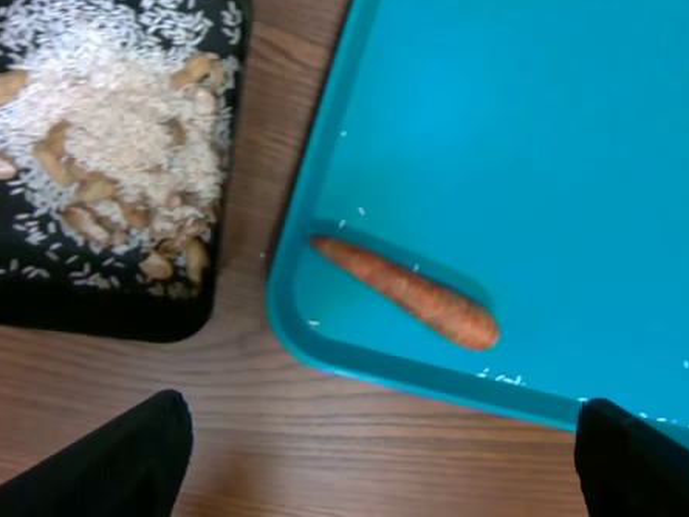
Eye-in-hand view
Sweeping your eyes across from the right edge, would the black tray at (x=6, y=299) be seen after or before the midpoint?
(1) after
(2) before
1

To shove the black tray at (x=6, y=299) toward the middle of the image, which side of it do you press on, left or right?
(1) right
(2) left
2

